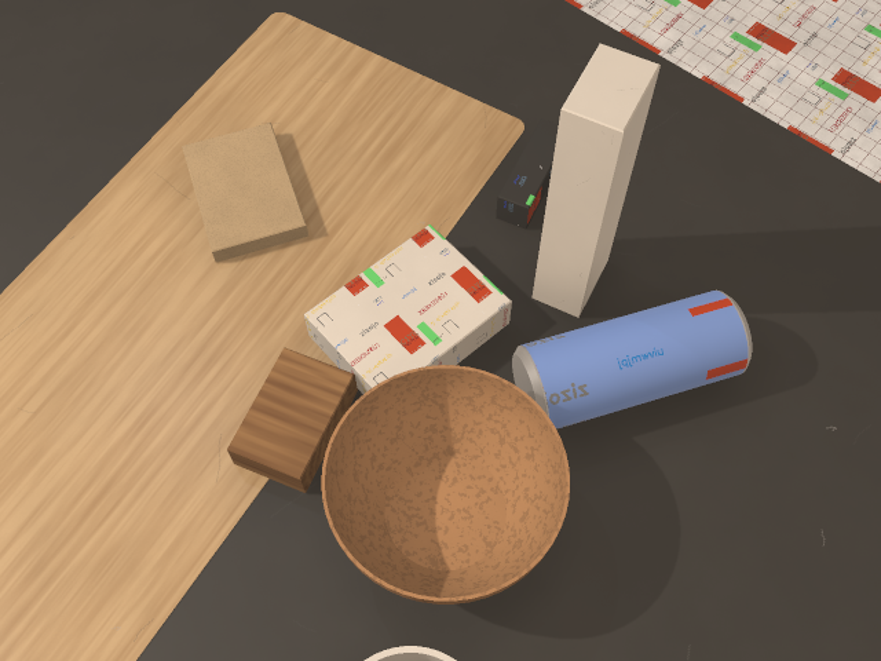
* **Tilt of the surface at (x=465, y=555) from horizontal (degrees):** 0
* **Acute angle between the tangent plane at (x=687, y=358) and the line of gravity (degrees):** 48
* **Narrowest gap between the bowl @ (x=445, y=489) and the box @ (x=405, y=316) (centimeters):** 1.3
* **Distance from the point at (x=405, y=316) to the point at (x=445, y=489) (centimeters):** 10.8
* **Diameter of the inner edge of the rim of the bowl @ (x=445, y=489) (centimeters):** 12.6
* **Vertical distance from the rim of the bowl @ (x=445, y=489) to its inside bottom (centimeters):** 5.5
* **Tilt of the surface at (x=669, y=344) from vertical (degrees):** 72
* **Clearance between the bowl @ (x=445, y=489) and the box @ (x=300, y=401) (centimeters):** 2.5
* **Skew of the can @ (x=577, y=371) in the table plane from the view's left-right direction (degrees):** 17
